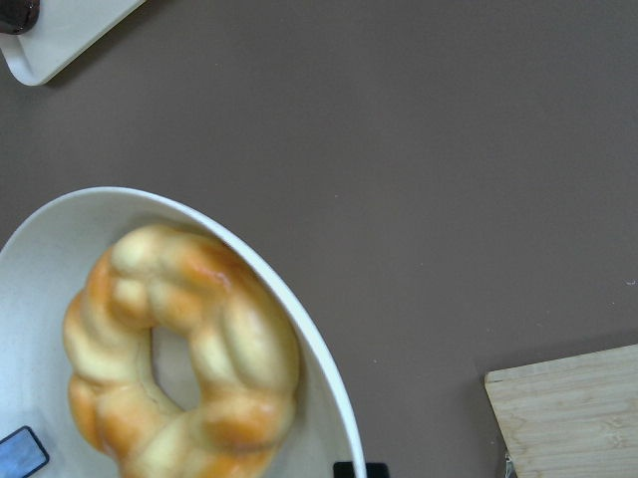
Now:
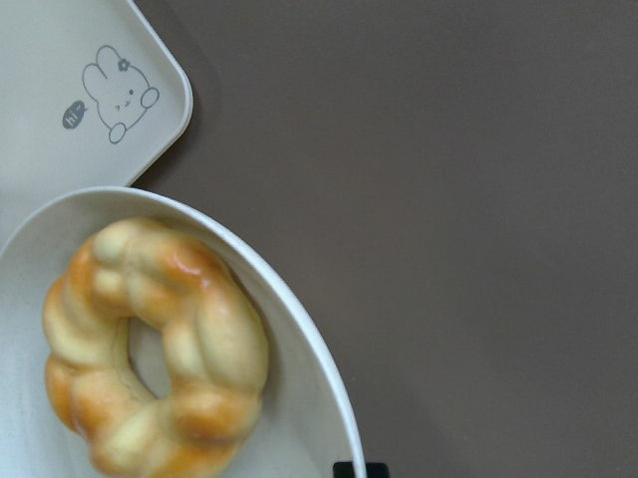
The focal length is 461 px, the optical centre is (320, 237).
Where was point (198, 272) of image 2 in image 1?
moved
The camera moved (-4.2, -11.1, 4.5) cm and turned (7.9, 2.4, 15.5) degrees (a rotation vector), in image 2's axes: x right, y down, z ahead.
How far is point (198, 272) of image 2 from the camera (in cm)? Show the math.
Same point in image 1: it moved, so can't triangulate
Depth by eye ≈ 17.3 cm
